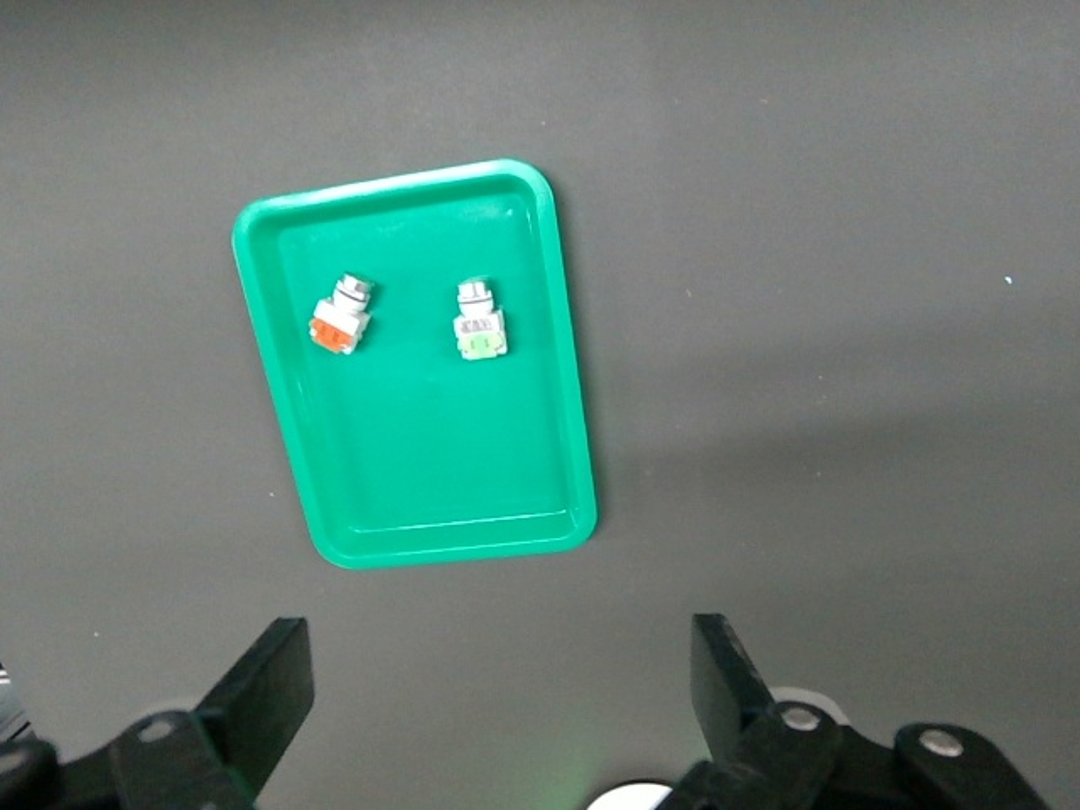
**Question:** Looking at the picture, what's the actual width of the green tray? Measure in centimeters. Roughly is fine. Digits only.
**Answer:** 26

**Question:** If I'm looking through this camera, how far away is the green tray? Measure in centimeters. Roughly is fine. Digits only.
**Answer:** 59

